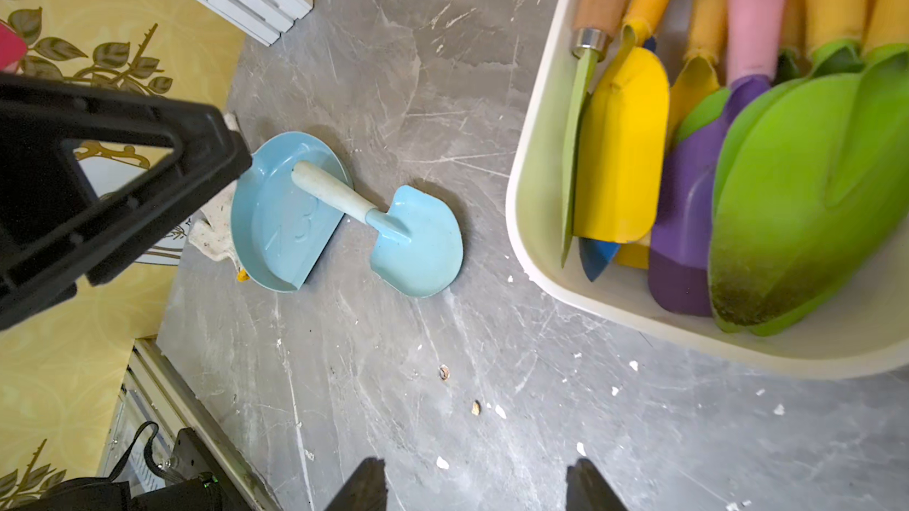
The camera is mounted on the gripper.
jaw alignment to the shovel seen at 832,173 ... 13.7 cm right and 5.5 cm up.
the shovel seen at 832,173 ahead of fingertips along the approach axis ... 7.9 cm.
shift to point the jaws at the white storage box seen at 879,344 ... 13.1 cm right and 1.4 cm up.
fingertip approach offset of the white storage box seen at 879,344 ... 3.4 cm.
